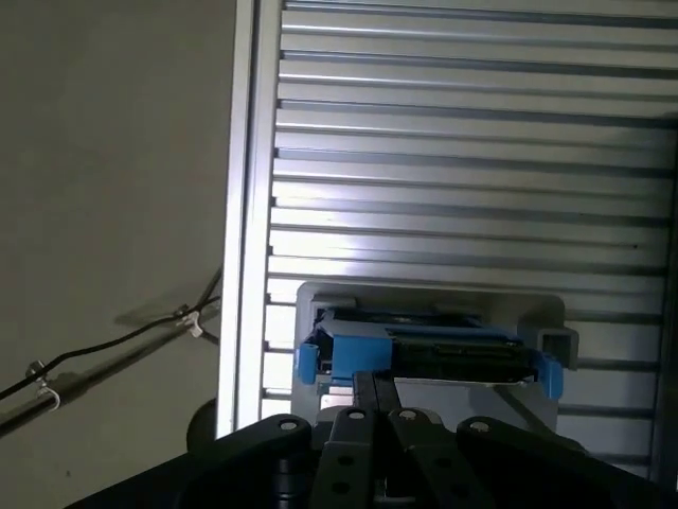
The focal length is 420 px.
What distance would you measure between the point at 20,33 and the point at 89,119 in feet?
1.024

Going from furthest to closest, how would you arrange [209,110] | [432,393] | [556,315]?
[209,110] > [556,315] > [432,393]

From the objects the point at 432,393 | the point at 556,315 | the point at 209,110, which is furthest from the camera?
the point at 209,110

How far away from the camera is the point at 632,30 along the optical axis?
13.21 inches

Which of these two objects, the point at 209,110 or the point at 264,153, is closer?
the point at 264,153

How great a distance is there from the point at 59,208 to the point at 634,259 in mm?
1322

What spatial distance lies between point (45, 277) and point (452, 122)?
1245 mm

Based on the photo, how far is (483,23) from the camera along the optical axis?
1.109 ft

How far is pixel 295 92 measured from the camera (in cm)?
34.4

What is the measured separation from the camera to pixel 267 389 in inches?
13.66

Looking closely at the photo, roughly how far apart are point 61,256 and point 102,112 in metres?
0.416

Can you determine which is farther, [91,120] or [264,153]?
[91,120]

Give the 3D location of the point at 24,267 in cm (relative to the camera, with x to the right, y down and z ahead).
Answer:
(-88.3, 2.0, 116.8)

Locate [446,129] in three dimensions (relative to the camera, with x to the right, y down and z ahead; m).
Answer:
(0.088, -0.106, 0.340)

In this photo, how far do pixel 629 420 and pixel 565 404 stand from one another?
0.182ft

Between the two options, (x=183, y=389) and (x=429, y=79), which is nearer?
(x=429, y=79)

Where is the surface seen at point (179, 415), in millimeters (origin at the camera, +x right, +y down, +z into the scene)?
(-440, 428, 1155)

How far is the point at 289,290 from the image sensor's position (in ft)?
1.133

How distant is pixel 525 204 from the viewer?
0.340 metres

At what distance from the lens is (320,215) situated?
0.344 m

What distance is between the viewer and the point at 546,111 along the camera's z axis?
0.338 m

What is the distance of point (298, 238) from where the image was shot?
34.5 centimetres

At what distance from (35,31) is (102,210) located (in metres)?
0.538
